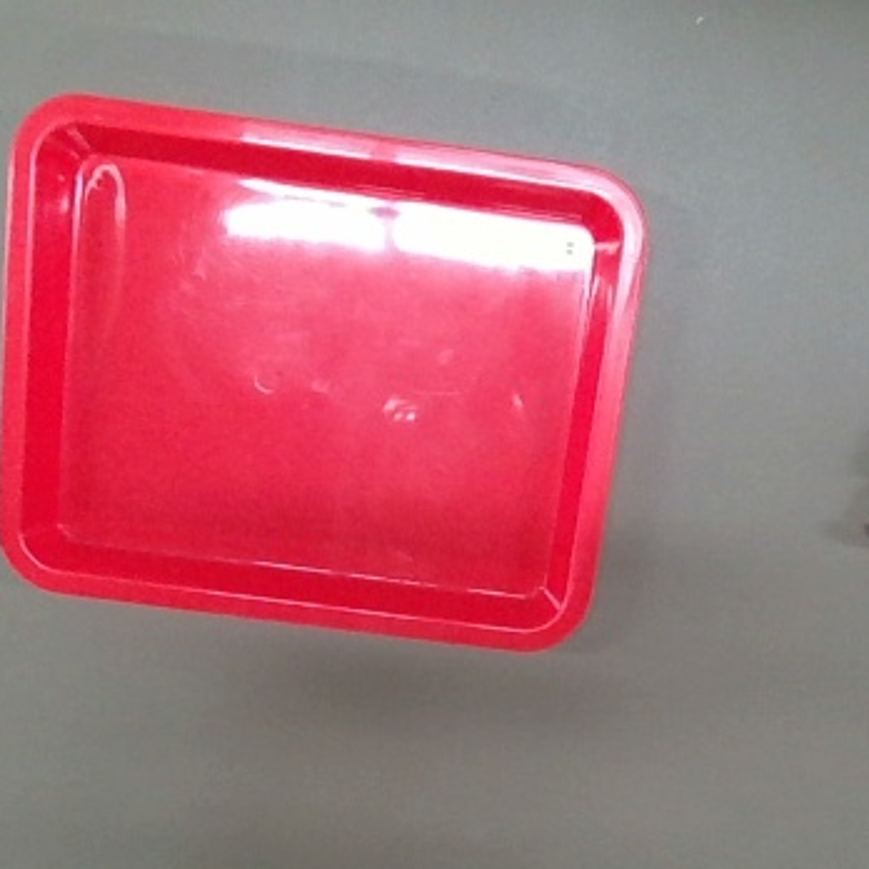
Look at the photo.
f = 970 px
Before I do anything, I need to know how wide the red tray is. Measure in centimetres. A rough figure will do. The physical width of the red tray comes out to 33 centimetres.
What's the distance from my viewpoint to the red tray, in centimetres? A rough figure will do. The red tray has a depth from the camera of 54 centimetres.
